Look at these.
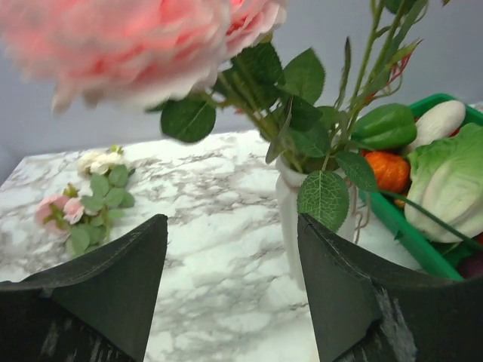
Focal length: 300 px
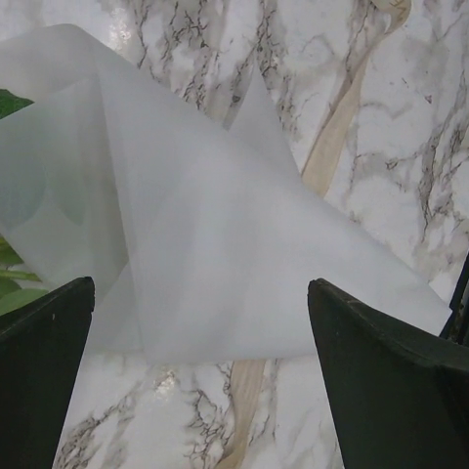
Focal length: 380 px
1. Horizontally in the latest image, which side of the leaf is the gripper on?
Right
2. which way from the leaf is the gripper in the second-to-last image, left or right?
Left
